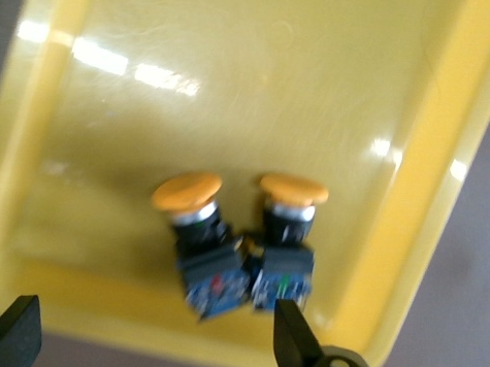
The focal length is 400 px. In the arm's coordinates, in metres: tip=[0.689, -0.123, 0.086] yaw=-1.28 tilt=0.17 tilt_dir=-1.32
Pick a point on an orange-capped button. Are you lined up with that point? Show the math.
Orange-capped button: at (286, 190)
Spot straight below the gripper: (145, 245)
Error right in the picture ~ 0.081 m
Error up in the picture ~ 0.035 m
Picture right, in the arm's axes = (cos(yaw), sin(yaw)) = (cos(-1.28), sin(-1.28)) = (0.287, -0.958)
Picture up, in the arm's axes = (-sin(yaw), cos(yaw)) = (0.958, 0.287)
Move = error right * picture right + error up * picture up = 0.081 * (0.287, -0.958) + 0.035 * (0.958, 0.287) = (0.057, -0.068) m
Target = tip + move = (0.689, -0.123) + (0.057, -0.068) = (0.746, -0.191) m
Distance to move = sqrt(0.057**2 + (-0.068)**2) = 0.089 m
Lined up (within 0.02 m)? 0.089 >= 0.02, so no
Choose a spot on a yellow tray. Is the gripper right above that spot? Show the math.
Yellow tray: at (330, 48)
Spot straight below the gripper: (145, 245)
Error right in the picture ~ 0.117 m
Error up in the picture ~ 0.118 m
Picture right, in the arm's axes = (cos(yaw), sin(yaw)) = (cos(-1.28), sin(-1.28)) = (0.287, -0.958)
Picture up, in the arm's axes = (-sin(yaw), cos(yaw)) = (0.958, 0.287)
Move = error right * picture right + error up * picture up = 0.117 * (0.287, -0.958) + 0.118 * (0.958, 0.287) = (0.147, -0.078) m
Target = tip + move = (0.689, -0.123) + (0.147, -0.078) = (0.836, -0.201) m
Distance to move = sqrt(0.147**2 + (-0.078)**2) = 0.166 m
Lined up (within 0.02 m)? 0.166 >= 0.02, so no
